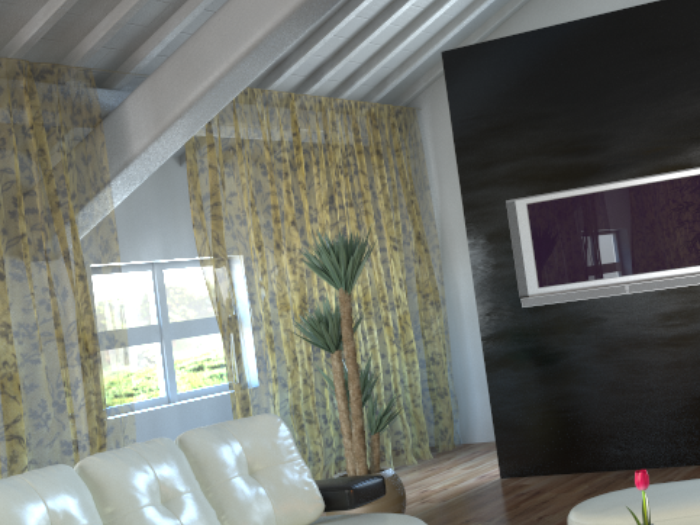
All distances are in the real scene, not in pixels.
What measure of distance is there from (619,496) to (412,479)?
3932 millimetres

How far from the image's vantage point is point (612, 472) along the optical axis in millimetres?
7316

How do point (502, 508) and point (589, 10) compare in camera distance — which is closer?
point (502, 508)

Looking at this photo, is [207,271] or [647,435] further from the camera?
[207,271]

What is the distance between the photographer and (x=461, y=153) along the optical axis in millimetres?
7770

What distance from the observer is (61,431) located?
11.4 meters

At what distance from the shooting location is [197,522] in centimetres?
422

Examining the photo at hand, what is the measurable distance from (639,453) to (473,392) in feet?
8.36

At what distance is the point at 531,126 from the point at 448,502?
86.9 inches

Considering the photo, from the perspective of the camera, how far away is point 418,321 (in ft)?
54.7

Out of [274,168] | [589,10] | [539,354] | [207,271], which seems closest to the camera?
[539,354]

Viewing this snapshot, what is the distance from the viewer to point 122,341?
12002 mm

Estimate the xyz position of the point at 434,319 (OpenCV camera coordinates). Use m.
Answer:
(1.44, 0.97, 21.99)

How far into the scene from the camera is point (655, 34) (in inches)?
278

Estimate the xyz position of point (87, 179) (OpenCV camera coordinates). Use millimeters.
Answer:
(-2280, -739, 11526)

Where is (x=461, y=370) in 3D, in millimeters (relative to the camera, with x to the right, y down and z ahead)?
(845, 812, 9735)

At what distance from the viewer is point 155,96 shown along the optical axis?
6.95 metres

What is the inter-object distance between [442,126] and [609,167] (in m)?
2.63

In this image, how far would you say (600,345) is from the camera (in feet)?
24.1

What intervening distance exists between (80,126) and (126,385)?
7.75ft

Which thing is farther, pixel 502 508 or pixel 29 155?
pixel 29 155

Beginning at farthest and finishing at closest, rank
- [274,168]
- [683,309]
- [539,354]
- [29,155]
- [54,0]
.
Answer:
[274,168] → [29,155] → [539,354] → [683,309] → [54,0]

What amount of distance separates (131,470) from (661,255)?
3.85 meters
